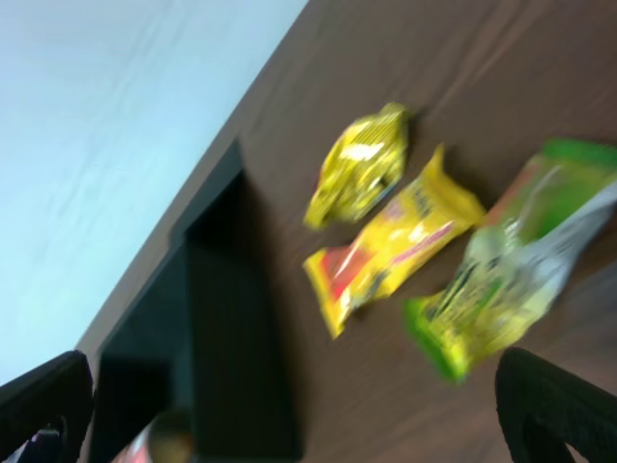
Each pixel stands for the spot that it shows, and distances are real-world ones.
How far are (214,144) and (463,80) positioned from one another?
42.0cm

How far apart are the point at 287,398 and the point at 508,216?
0.654 ft

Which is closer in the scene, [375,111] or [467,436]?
[467,436]

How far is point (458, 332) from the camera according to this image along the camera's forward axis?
19.0 centimetres

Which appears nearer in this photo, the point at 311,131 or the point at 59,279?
the point at 311,131

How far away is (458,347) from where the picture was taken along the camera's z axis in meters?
0.186

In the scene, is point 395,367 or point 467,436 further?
point 395,367

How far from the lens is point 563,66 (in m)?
0.230

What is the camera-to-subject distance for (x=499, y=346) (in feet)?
0.651

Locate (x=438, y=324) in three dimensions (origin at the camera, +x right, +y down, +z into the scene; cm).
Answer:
(6.0, 4.3, 19.6)

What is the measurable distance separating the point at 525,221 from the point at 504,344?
0.058m

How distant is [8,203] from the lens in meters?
0.637

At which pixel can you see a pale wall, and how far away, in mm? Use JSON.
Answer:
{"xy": [75, 154], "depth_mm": 606}

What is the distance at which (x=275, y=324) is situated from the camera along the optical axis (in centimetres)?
34.6

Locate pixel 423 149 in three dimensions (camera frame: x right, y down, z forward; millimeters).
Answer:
(78, -56, 287)

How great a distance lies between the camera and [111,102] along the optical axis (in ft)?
1.862

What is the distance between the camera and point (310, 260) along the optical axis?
30.6 cm

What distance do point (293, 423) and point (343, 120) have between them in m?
0.252
